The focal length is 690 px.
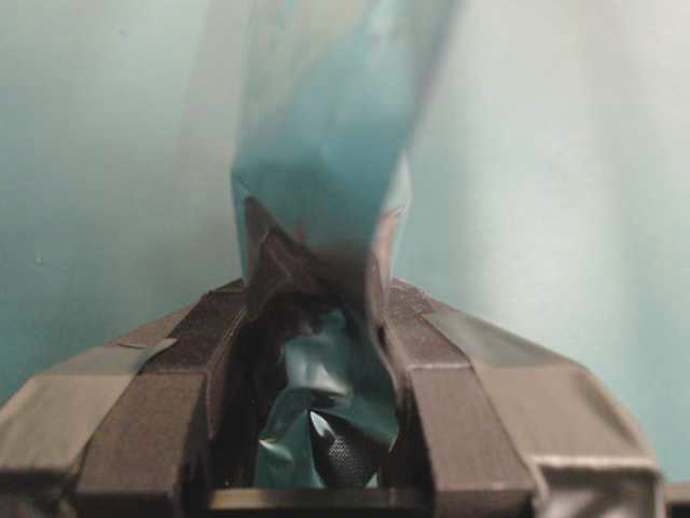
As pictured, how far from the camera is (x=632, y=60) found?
148 millimetres

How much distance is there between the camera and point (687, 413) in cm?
13.5
